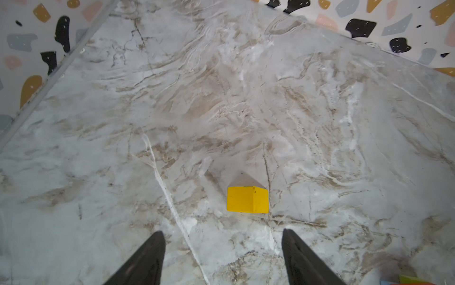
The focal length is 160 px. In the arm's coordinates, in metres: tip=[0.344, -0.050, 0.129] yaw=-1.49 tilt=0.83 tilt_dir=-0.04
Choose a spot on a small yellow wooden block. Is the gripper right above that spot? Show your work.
Small yellow wooden block: pixel (247, 199)
Going straight down, the gripper lands at: (211, 226)
Offset right in the image ≈ 0.044 m
Offset up in the image ≈ 0.030 m
Image right, in the arm's axes = (cos(yaw), sin(yaw)) = (cos(-1.49), sin(-1.49)) = (0.081, -0.997)
Image up, in the arm's axes = (-sin(yaw), cos(yaw)) = (0.997, 0.081)
Move = offset right · image right + offset up · image up = 0.044 · (0.081, -0.997) + 0.030 · (0.997, 0.081) = (0.033, -0.041) m
Target = tip + move = (0.344, -0.050) + (0.033, -0.041) = (0.377, -0.091) m
Distance to move = √(0.033² + (-0.041)²) = 0.053 m
Lined up (within 0.02 m)? 0.053 ≥ 0.02, so no
